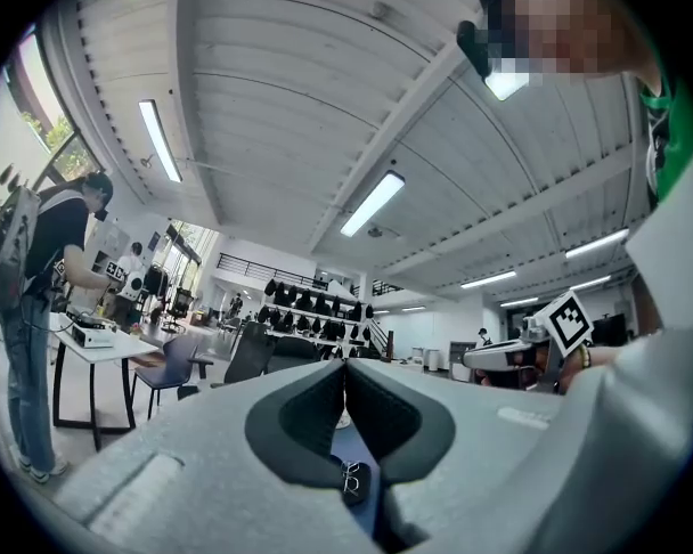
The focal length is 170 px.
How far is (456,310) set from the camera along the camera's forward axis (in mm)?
5119

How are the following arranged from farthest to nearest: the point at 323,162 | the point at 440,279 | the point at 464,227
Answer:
1. the point at 440,279
2. the point at 464,227
3. the point at 323,162

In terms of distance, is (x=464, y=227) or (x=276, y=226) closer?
(x=464, y=227)

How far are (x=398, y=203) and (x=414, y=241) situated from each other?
3.314ft

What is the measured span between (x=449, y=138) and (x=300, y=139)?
1.50m

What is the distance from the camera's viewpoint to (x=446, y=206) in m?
2.10

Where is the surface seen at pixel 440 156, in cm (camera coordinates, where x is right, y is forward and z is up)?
(97.9, 145.2, 125.6)

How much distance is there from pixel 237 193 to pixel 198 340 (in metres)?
3.77

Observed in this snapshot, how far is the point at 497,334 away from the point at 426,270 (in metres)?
3.97

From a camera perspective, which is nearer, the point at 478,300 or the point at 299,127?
the point at 299,127

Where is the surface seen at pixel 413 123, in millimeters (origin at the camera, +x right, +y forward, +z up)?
(603, 1198, 1392)

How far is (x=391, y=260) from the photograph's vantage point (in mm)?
3898

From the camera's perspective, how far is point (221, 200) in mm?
2481

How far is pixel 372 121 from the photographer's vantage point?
1.25m

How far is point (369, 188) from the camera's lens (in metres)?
2.05

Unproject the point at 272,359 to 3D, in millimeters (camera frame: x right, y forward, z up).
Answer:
(-659, 1400, -743)

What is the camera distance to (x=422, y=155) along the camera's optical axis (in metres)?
1.49

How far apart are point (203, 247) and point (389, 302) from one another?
21.875 ft

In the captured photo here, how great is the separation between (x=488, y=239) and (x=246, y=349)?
3.86 m

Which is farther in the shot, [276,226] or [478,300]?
[478,300]

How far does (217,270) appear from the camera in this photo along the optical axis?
490.4cm

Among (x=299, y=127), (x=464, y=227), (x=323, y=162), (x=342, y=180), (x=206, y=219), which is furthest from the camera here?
(x=206, y=219)

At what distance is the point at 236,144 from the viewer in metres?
1.52
